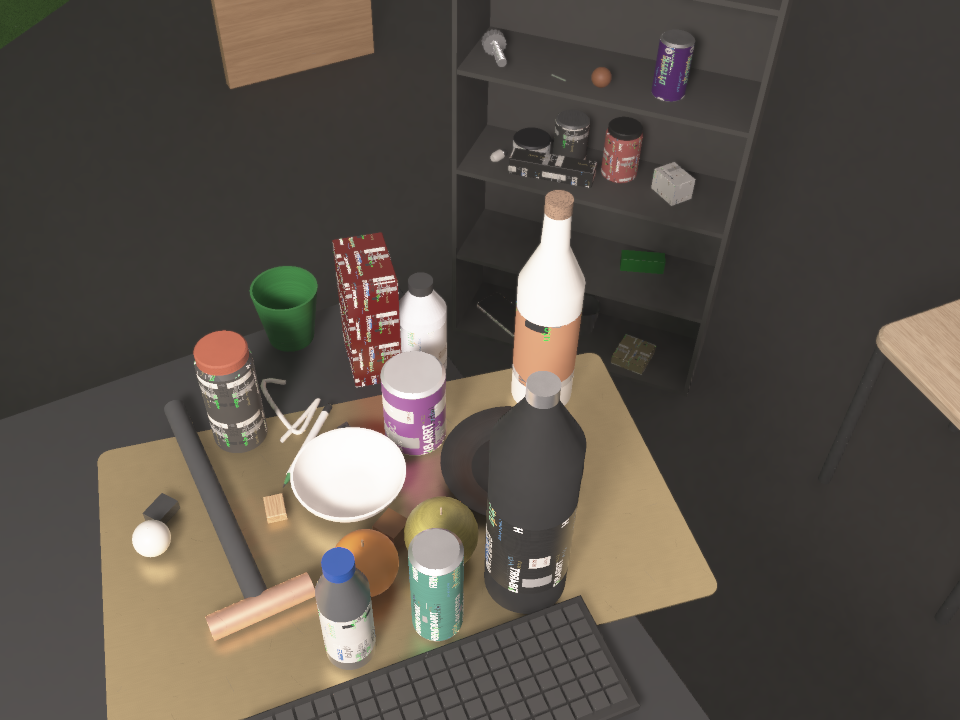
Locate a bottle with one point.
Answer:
(549, 303)

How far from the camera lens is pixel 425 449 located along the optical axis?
117.2 centimetres

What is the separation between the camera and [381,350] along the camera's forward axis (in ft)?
4.007

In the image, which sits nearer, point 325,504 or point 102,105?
point 325,504

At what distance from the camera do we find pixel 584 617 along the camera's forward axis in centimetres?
102.4

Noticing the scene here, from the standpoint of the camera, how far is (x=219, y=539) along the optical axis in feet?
3.542

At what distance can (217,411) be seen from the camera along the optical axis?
3.673ft

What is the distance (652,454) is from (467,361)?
1.689 ft

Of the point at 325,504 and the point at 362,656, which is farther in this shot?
the point at 325,504

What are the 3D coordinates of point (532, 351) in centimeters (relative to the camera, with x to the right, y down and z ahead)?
(6.1, -1.0, 115.9)

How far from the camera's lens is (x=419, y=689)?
3.162ft

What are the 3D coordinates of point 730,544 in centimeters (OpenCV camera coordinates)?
(53.4, 39.4, 211.9)

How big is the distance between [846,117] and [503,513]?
2.786 meters

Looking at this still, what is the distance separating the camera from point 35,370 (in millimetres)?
2425

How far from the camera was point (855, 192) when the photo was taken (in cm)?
298.7

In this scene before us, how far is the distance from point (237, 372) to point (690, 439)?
1.453 meters

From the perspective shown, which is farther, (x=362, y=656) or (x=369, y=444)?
(x=369, y=444)

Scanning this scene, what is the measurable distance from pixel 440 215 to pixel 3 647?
2.030m
